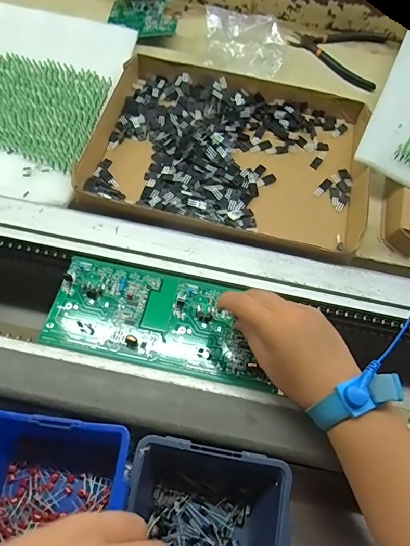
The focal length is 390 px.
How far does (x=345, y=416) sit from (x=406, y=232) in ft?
0.774

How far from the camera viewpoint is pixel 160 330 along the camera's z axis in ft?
1.208

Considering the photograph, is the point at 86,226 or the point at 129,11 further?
the point at 129,11

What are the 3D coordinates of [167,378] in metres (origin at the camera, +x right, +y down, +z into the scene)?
(-0.032, 0.091, 0.338)

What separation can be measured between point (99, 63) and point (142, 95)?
0.327 ft

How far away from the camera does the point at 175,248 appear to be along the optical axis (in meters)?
0.403

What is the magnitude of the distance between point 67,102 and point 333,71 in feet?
1.221

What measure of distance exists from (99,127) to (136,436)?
33.2 cm

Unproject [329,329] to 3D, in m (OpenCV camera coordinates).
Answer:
(0.097, 0.045, 0.309)

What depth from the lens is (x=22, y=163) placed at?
451 mm

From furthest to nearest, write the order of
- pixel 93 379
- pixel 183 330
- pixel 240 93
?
pixel 240 93 > pixel 183 330 > pixel 93 379

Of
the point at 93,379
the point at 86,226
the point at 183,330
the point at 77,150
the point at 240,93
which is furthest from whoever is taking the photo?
the point at 240,93

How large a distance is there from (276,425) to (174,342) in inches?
4.45

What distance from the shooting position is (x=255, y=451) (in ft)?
1.018

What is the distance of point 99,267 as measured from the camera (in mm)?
396

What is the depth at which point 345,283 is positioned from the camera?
0.398 m

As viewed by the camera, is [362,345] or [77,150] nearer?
[77,150]

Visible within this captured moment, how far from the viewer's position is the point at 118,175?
457mm

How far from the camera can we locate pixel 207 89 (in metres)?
0.506

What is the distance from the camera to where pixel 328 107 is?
51.7 centimetres

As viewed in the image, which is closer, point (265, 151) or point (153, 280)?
point (153, 280)

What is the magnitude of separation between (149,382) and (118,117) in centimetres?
33.2

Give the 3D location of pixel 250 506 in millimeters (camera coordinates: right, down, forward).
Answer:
(39, 199, 337)
